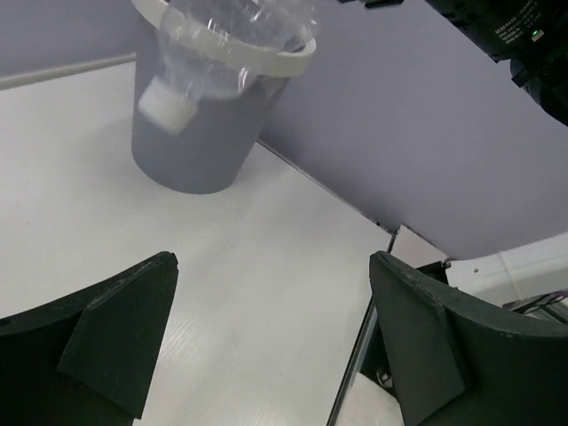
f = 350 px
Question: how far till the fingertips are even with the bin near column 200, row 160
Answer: That'd be 0.324 m.

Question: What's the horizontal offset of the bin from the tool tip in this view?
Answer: 0.126 m left.

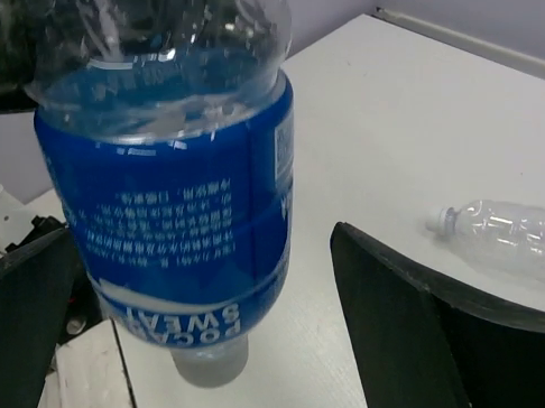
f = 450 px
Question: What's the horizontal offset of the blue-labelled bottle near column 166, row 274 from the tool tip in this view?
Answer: 0.007 m left.

